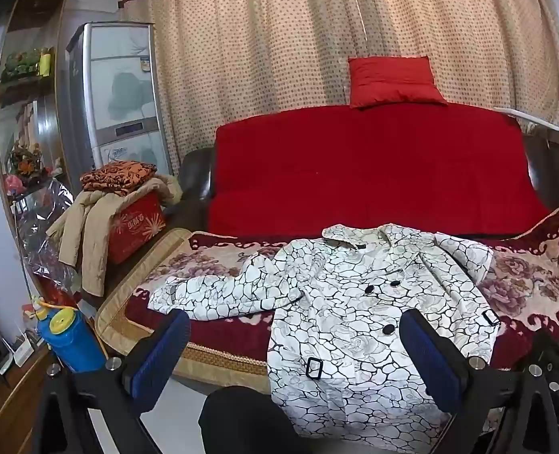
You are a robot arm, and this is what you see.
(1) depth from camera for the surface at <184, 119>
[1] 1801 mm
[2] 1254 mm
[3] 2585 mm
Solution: [2] 1254 mm
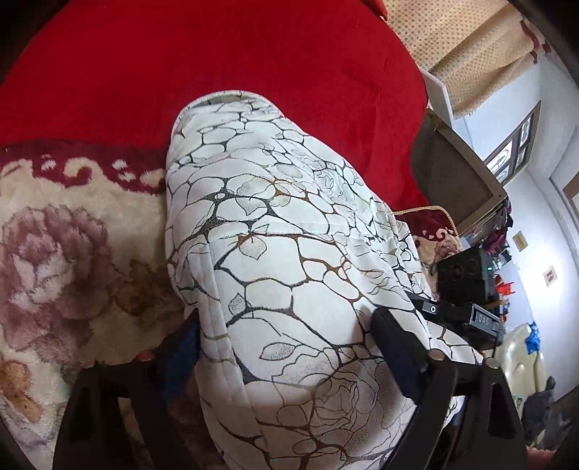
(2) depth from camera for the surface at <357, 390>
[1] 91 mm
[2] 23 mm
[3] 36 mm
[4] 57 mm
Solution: [1] 91 mm
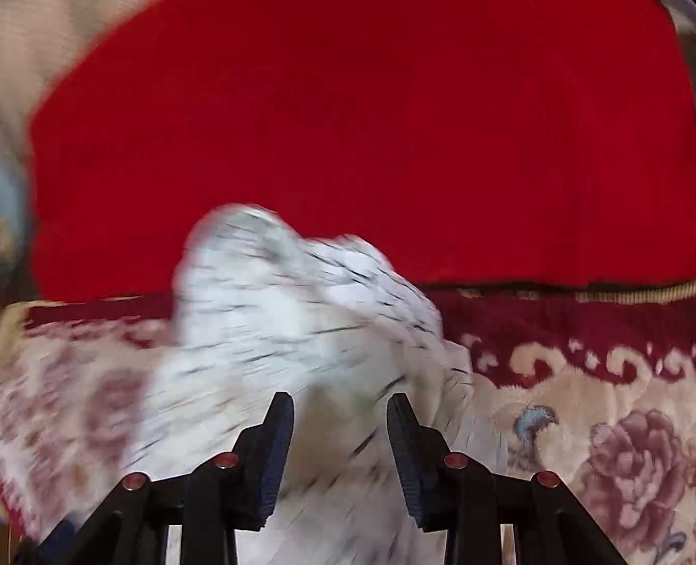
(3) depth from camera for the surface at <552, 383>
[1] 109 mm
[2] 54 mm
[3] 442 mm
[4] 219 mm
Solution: [4] 219 mm
